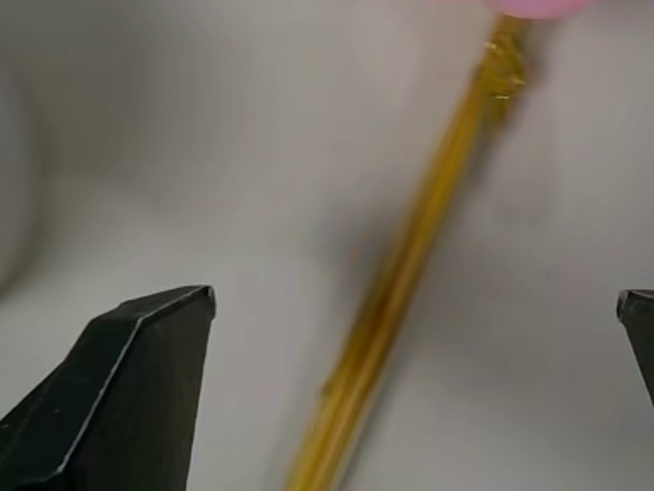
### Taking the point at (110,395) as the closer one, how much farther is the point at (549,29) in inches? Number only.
2

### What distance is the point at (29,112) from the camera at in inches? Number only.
6

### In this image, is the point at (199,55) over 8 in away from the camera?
no

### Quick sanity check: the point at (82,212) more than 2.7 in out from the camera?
yes

